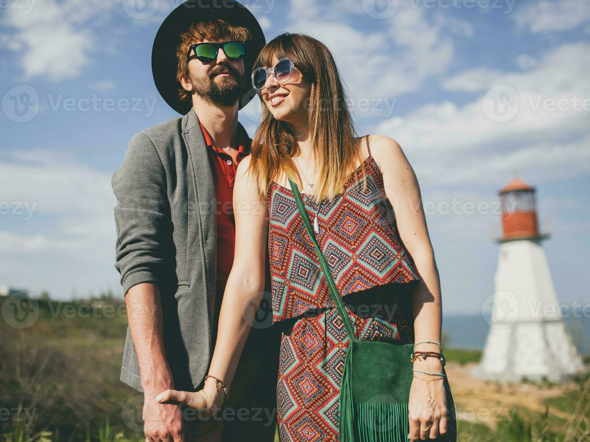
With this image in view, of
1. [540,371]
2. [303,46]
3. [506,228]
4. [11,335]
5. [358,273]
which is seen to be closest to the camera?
[358,273]

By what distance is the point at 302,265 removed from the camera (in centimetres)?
200

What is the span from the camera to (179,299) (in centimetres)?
219

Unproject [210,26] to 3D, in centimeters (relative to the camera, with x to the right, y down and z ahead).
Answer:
(-45, -103, 269)

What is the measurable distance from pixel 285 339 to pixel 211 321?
0.34 m

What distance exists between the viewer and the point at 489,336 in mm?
26553

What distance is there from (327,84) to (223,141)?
2.26ft

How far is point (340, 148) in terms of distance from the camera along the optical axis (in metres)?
2.14

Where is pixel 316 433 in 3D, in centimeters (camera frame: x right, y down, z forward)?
(8, 79, 188)

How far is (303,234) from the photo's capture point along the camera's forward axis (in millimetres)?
2024

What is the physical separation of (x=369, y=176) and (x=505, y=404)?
17.7 metres

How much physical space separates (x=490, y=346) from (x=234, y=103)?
26809 mm

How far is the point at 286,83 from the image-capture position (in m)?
2.20

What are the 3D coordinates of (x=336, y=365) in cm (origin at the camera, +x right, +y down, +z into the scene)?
(15, 54, 190)

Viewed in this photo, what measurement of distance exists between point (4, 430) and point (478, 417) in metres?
6.06

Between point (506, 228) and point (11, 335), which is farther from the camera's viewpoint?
point (506, 228)

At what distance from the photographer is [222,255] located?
2.34 metres

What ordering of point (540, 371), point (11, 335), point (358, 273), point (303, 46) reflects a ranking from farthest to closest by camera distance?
point (540, 371)
point (11, 335)
point (303, 46)
point (358, 273)

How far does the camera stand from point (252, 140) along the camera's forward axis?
271 centimetres

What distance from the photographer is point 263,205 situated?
2.20m

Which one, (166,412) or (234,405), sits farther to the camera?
(234,405)

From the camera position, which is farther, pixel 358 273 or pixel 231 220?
pixel 231 220

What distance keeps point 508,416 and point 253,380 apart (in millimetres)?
4081
